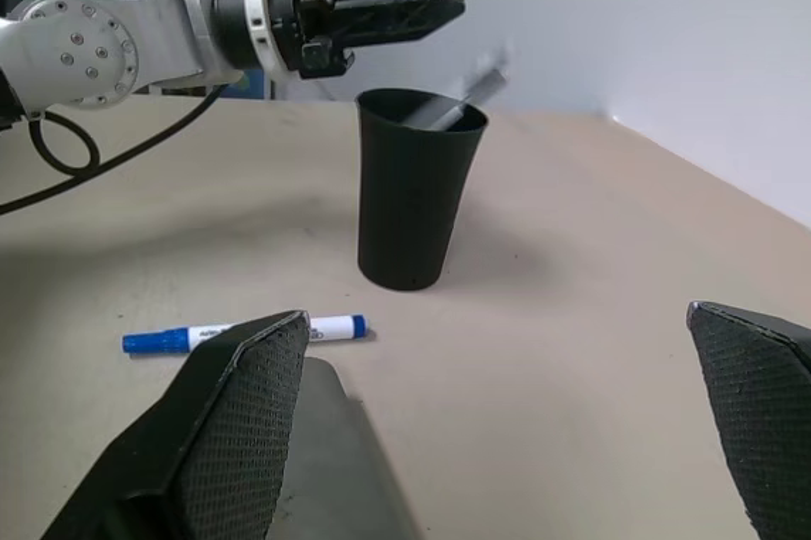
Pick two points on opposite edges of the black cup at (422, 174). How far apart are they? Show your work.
Physical size ≈ 12.3 cm
Opposite edges: (422, 92), (422, 288)
Apparent size = 288 − 92 = 196 px
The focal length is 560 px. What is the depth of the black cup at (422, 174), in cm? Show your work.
Distance = focal length × physical size ÷ apparent size = 560 × 12.3 ÷ 196 = 35.1 cm
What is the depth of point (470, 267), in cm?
39.2
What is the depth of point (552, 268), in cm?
40.7
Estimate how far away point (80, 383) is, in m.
0.256
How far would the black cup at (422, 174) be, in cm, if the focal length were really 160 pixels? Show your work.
Distance = focal length × physical size ÷ apparent size = 160 × 12.3 ÷ 196 = 10.0 cm
